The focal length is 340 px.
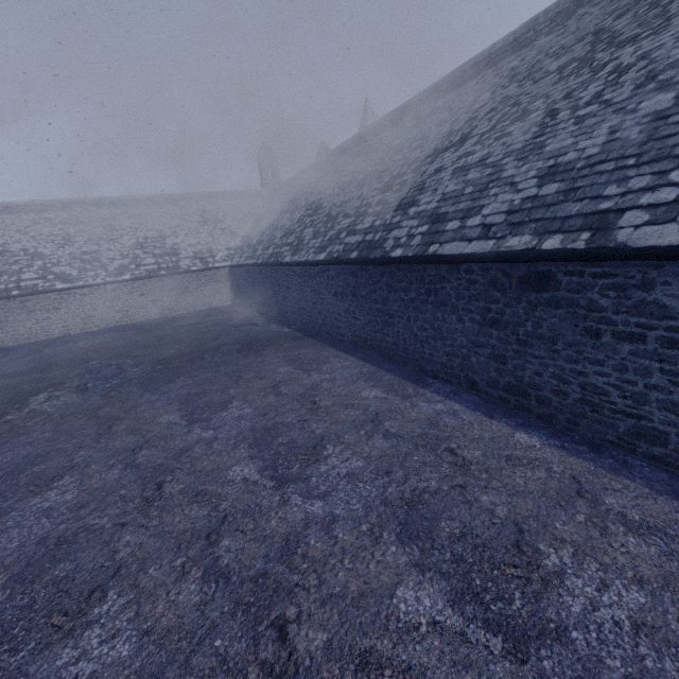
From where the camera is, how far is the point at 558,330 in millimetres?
5211

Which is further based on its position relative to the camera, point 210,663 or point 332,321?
point 332,321

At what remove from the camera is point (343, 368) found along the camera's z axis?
9.54 meters

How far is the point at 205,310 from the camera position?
960 inches

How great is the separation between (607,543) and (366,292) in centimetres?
743

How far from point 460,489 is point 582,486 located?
4.95 feet

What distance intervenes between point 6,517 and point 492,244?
8879 mm

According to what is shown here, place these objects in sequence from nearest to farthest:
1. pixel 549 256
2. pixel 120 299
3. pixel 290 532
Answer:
pixel 290 532 → pixel 549 256 → pixel 120 299

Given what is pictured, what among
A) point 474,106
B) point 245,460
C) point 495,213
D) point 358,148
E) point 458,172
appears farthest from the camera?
point 358,148

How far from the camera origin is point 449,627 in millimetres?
3004

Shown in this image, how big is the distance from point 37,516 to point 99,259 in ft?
74.2

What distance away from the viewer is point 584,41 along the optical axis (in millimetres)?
7520

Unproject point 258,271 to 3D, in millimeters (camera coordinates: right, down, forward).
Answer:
(-4632, -3905, 19375)

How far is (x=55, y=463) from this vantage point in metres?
6.57

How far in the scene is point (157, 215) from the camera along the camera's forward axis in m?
26.6

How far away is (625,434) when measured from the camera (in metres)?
4.74

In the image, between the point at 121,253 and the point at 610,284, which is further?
the point at 121,253

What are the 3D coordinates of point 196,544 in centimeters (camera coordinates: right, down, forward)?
(-178, 256, 424)

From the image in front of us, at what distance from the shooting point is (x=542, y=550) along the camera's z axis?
3594 millimetres

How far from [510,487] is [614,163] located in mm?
4832

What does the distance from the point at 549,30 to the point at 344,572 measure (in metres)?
13.7

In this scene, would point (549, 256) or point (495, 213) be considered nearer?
point (549, 256)

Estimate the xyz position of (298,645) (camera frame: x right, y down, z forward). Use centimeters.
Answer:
(-36, 272, 302)
